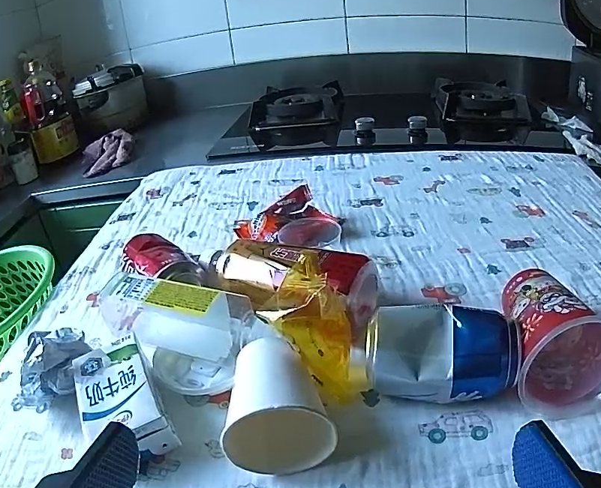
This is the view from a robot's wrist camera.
Q: Depth to the white paper cup, please. Measure in cm. Write numbers in words.
A: Twenty-seven centimetres
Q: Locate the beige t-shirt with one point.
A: Not in this picture
